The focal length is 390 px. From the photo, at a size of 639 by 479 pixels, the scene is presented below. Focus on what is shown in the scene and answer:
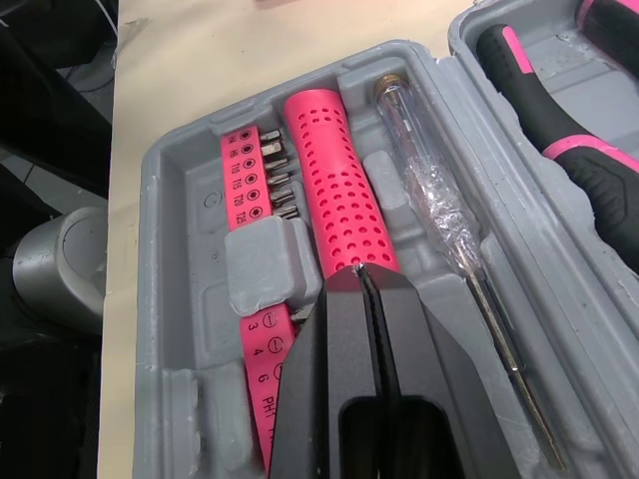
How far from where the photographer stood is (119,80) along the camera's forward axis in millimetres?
244

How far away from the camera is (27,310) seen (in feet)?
0.809

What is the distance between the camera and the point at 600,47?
13.7 cm

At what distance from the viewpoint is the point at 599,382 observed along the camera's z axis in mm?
84

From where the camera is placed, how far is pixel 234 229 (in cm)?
13.5

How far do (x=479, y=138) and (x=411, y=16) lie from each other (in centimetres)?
10.2

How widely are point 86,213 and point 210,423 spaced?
0.241 m

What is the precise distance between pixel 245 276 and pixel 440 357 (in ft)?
0.237

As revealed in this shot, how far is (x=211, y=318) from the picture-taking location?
13.8cm

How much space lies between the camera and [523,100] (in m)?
0.123

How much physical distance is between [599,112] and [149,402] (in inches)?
6.53

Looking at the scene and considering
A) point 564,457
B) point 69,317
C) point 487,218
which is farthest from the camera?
point 69,317

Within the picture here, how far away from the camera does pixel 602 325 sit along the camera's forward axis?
3.52 inches

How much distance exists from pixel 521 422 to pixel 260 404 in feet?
0.212

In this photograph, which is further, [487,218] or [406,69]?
[406,69]

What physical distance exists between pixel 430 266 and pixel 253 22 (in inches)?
7.32

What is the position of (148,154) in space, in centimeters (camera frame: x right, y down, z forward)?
(-7.3, -3.7, 16.4)

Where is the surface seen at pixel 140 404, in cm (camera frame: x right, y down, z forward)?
(-5.3, 4.7, 11.4)

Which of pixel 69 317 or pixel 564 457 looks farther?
pixel 69 317

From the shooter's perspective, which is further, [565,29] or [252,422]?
[565,29]

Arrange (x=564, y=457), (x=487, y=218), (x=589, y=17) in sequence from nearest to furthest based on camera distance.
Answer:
(x=564, y=457) < (x=487, y=218) < (x=589, y=17)

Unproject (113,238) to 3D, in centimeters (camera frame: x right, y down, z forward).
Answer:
(-9.5, -0.2, 17.9)

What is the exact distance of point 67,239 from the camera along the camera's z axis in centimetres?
26.5
